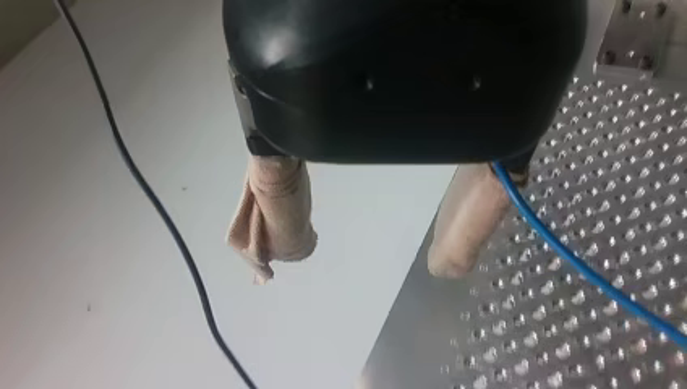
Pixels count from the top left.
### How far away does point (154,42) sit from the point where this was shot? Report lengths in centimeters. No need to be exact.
186

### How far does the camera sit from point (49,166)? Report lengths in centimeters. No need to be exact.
158

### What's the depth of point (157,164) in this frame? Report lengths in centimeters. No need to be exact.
148

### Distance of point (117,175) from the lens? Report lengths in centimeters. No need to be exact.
149

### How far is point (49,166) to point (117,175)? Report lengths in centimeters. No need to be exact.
28

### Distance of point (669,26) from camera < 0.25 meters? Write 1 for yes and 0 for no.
0

